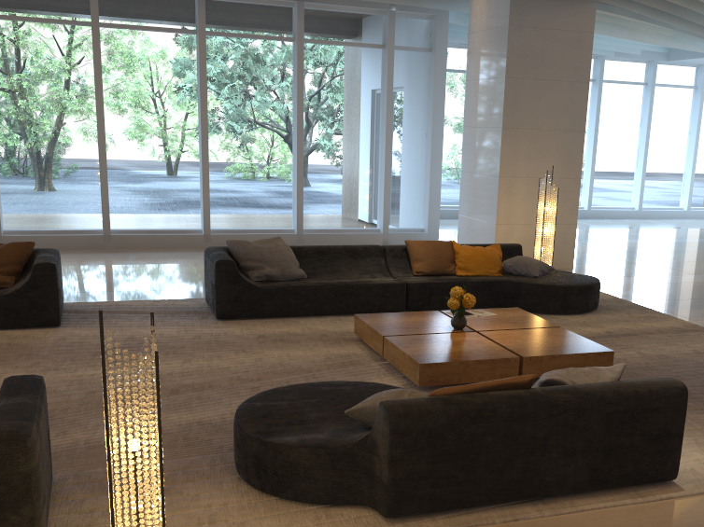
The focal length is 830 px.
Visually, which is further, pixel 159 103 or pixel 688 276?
pixel 159 103

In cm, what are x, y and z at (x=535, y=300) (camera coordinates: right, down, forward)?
(188, 38, 839)

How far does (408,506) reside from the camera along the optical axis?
3.79 metres

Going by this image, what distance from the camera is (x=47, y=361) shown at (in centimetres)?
638

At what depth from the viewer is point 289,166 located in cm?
1284

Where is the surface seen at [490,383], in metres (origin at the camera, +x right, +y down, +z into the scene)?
(0.68, 0.59, 3.98)

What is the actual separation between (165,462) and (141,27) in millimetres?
8734

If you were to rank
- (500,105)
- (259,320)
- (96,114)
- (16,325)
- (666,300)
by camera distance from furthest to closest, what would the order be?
(96,114) > (500,105) > (666,300) > (259,320) > (16,325)

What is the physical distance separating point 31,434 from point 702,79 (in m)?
18.7

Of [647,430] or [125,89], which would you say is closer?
[647,430]

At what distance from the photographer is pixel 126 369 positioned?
285cm

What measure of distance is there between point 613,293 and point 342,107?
17.4 feet

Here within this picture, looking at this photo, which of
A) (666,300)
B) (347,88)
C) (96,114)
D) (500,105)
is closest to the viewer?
(666,300)

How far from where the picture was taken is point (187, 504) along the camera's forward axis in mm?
3987

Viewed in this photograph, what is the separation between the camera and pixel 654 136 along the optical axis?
62.3 feet

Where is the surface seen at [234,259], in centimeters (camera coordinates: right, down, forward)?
(-116, -3, 840)

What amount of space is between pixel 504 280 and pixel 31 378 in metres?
5.51

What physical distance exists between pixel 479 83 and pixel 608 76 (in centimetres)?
817

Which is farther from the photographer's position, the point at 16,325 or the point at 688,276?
the point at 688,276

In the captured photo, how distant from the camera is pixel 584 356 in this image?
20.0ft

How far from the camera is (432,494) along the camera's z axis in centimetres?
381

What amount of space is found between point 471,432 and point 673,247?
37.6ft

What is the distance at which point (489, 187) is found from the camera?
11193mm
